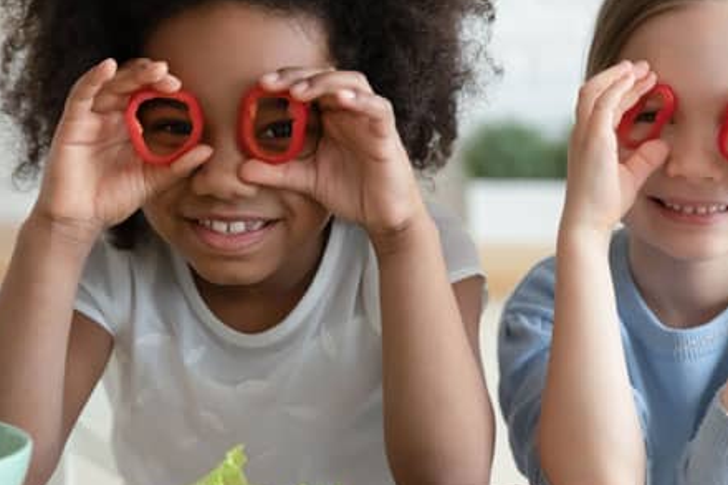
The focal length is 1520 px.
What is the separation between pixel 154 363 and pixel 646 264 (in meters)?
0.54

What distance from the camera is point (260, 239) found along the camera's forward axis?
4.89ft

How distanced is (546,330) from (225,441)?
39 centimetres

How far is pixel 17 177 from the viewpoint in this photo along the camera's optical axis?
1.76m

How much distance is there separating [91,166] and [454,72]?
44 cm

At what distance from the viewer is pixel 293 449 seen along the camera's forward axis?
5.30 feet

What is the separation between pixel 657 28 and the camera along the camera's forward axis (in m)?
1.38

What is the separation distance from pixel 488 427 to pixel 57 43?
0.61 m

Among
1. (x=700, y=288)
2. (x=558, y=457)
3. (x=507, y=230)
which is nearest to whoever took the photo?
(x=558, y=457)

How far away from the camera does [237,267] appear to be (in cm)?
149

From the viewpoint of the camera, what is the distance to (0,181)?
3.64 m

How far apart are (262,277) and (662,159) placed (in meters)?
0.42

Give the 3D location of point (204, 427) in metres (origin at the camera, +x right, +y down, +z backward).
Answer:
(-0.17, 0.20, -1.63)

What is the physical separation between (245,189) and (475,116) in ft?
6.72

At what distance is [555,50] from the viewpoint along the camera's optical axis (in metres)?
3.47

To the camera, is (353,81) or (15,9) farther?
(15,9)

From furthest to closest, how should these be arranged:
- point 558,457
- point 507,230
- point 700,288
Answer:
point 507,230, point 700,288, point 558,457

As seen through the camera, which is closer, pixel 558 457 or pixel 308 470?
pixel 558 457

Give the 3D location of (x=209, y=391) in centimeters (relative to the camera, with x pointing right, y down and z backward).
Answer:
(-17, 16, -163)

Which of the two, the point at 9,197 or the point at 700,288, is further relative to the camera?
the point at 9,197

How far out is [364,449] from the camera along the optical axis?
5.29 ft

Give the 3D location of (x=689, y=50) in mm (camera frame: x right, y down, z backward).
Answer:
(290, -171, -1356)

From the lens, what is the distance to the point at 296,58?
1452 millimetres
